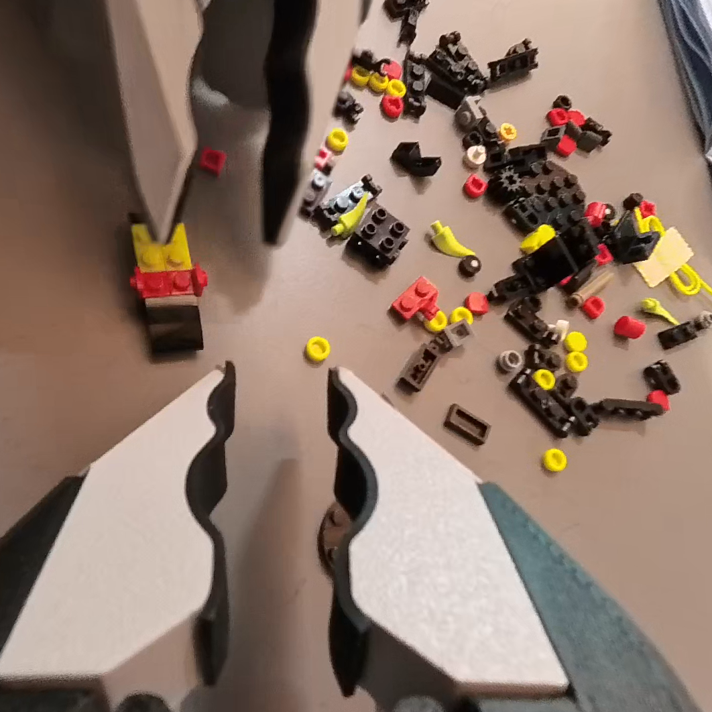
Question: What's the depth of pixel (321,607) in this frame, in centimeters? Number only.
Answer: 15.4

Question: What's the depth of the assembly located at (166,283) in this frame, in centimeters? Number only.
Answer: 16.0

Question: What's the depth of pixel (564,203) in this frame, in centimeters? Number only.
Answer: 24.7

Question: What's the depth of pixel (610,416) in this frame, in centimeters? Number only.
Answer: 22.3

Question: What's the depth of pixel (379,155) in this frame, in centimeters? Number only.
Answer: 22.3

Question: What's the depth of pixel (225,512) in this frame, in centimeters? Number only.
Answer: 15.2

